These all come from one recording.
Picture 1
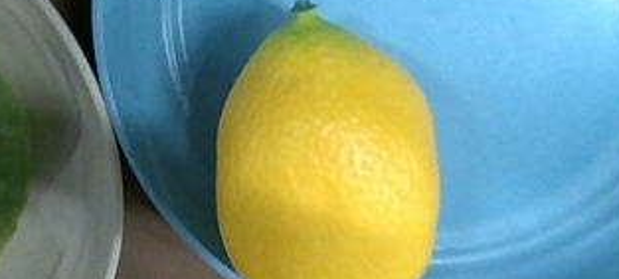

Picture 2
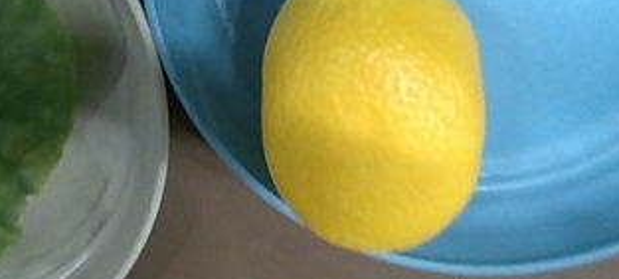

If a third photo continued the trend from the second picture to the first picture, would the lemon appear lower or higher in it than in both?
lower
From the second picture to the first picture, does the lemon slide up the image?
no
